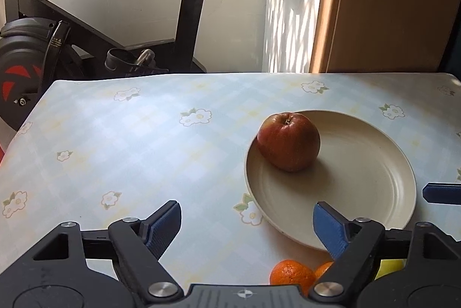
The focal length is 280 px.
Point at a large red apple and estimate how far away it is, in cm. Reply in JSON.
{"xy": [287, 136], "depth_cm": 28.5}
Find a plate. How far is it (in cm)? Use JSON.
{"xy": [360, 172], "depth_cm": 31.4}
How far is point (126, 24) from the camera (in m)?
0.953
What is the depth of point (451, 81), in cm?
50.4
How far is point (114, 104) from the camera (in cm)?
40.6
